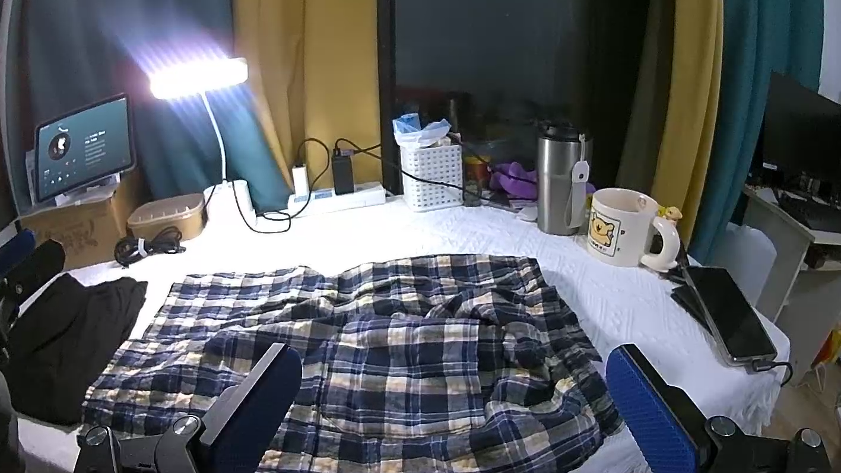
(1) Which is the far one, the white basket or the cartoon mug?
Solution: white basket
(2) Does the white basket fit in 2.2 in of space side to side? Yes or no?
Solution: no
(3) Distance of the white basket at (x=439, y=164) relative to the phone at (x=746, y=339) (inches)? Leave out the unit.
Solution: 20.6
